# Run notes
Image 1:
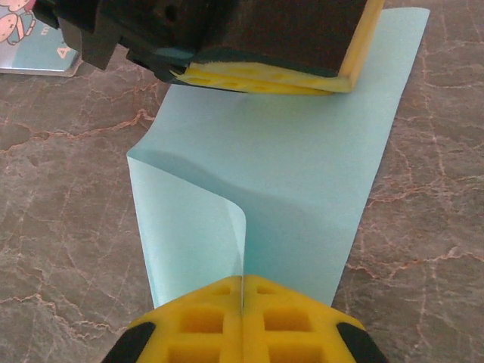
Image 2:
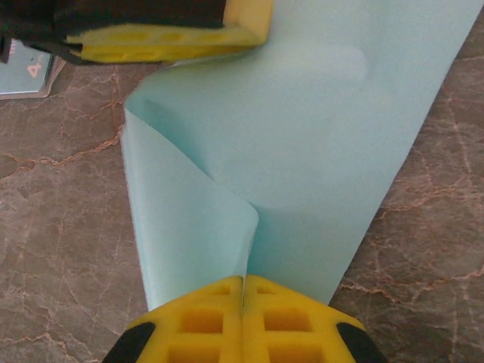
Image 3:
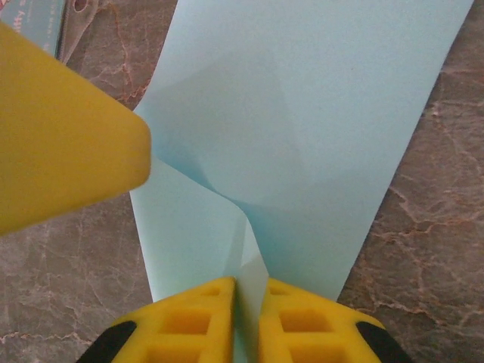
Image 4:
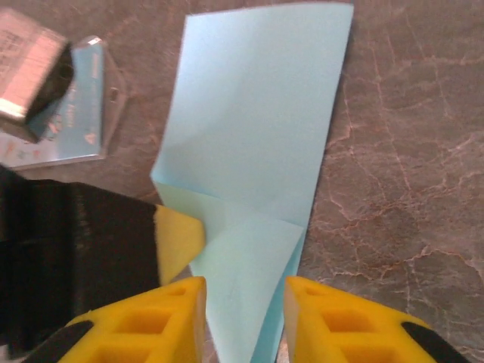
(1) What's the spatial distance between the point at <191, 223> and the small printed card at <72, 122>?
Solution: Roughly 132 mm
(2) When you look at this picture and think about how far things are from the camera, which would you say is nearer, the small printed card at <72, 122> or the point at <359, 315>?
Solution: The point at <359, 315>
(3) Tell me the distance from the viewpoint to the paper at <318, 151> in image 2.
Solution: Roughly 95 mm
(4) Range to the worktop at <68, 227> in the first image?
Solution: Roughly 130 mm
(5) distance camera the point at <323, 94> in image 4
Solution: Roughly 140 mm
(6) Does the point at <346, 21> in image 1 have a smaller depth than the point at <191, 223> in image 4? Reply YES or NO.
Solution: YES
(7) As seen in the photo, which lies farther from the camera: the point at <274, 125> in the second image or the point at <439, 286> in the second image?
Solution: The point at <274, 125> in the second image
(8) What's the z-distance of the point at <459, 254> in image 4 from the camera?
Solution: Roughly 112 mm
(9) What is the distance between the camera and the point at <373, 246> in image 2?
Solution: Roughly 86 mm
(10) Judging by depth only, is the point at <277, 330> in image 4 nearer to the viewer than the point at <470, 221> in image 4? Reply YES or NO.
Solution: NO
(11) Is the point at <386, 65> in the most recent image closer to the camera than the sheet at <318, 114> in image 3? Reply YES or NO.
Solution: NO
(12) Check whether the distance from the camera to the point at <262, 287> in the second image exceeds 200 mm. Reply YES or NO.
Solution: NO
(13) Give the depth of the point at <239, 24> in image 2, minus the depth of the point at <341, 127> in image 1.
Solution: -34 mm
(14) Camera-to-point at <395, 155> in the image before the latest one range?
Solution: Roughly 83 mm
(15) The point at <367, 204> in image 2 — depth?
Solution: Roughly 88 mm
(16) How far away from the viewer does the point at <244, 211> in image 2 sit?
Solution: Roughly 101 mm
